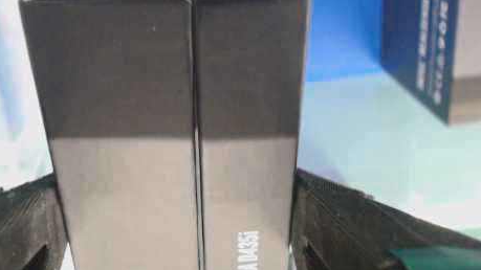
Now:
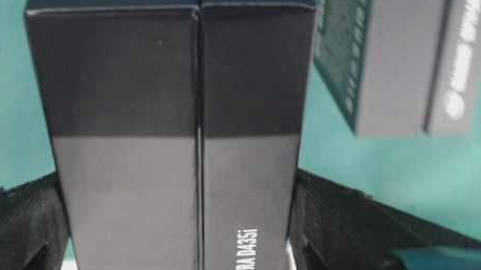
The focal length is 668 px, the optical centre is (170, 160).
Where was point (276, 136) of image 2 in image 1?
moved
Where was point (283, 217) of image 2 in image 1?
moved
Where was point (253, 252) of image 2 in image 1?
moved
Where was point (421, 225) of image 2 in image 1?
on the gripper
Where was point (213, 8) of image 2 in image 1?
moved
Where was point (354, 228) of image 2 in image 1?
on the gripper
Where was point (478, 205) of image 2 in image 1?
out of view
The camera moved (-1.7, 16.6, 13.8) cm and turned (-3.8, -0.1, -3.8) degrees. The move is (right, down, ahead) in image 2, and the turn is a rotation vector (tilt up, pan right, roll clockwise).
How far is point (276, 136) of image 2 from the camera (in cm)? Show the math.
In image 1: it moved, so can't triangulate
Depth ≈ 13.4 cm
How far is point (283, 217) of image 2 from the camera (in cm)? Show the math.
In image 1: it moved, so can't triangulate
Depth ≈ 14.8 cm
